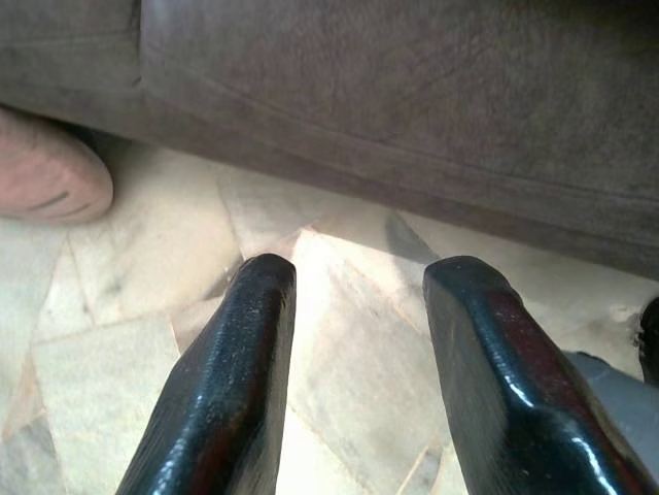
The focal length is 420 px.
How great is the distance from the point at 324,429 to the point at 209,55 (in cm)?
51.9

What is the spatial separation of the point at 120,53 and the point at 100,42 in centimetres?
1.6

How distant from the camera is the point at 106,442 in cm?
65.7

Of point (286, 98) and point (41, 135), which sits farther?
point (41, 135)

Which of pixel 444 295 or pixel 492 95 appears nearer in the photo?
pixel 444 295

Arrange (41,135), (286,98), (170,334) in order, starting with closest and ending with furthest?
(286,98) → (41,135) → (170,334)

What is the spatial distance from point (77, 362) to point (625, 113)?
0.786 m

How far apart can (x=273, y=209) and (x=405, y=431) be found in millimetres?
377

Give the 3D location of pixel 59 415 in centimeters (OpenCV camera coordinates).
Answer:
(-44.6, 27.8, 68.3)

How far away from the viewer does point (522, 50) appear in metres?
0.196

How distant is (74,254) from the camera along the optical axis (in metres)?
0.716

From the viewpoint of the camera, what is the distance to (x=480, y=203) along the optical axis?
9.88 inches

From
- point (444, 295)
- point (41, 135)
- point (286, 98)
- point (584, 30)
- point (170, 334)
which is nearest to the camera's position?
point (444, 295)

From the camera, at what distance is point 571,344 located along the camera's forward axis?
550 mm

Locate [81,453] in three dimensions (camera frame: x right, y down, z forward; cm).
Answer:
(-39.8, 33.1, 66.5)

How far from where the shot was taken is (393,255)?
0.619 metres

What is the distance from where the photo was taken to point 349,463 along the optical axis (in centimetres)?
58.8

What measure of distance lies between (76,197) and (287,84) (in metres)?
0.487

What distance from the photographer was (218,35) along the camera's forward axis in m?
0.244

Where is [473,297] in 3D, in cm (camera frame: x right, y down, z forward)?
(2.5, 0.9, 7.4)

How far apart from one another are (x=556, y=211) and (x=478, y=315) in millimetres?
195

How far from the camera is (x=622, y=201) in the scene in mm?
214
